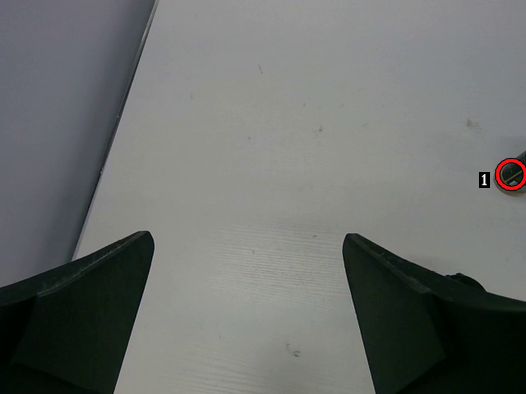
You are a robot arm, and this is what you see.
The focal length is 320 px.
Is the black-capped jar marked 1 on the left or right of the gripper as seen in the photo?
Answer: Right
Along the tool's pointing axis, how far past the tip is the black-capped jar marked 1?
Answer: 0.167 m
